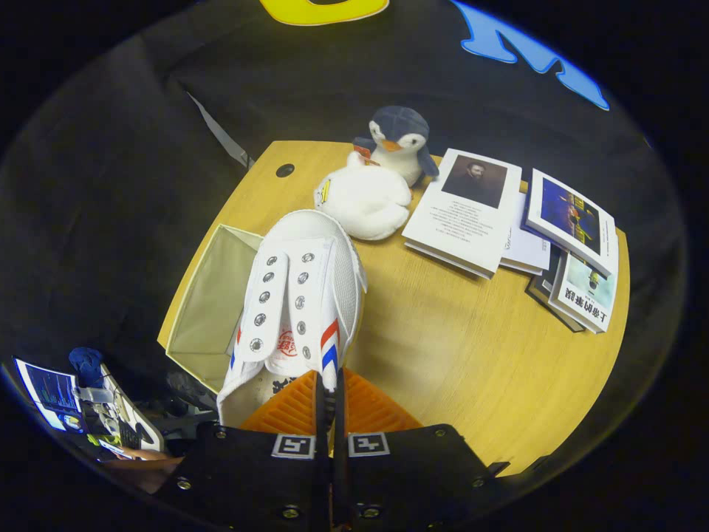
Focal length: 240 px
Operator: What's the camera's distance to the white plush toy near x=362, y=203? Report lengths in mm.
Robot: Its depth is about 396 millimetres.
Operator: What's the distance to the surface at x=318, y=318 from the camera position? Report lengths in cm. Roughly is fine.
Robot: Close to 14 centimetres.
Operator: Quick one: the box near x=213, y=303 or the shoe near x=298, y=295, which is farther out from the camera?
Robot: The box sits farther back.
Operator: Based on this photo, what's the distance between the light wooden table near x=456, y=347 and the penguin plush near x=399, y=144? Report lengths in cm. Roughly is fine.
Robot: 40 centimetres or so.
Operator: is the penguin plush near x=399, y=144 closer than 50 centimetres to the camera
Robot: yes
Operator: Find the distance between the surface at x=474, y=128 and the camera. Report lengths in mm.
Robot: Around 440 millimetres.
